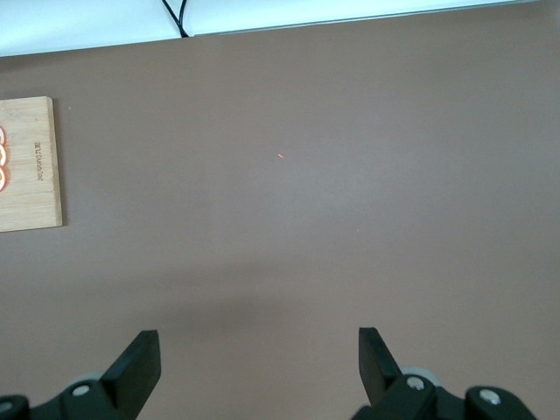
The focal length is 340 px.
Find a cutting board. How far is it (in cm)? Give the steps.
Pixel: (30, 190)
Opposite edges: (21, 99), (31, 228)
Span in the image = √((31 − 21)² + (228 − 99)²) = 129 px
Physical span ≈ 23.5 cm
Distance from the camera = focal length × physical span ÷ span in the image = 340 × 23.5 ÷ 129 = 61.9 cm
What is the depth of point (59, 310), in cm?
61.6
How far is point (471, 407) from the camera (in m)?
0.095
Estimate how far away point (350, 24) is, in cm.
62.3
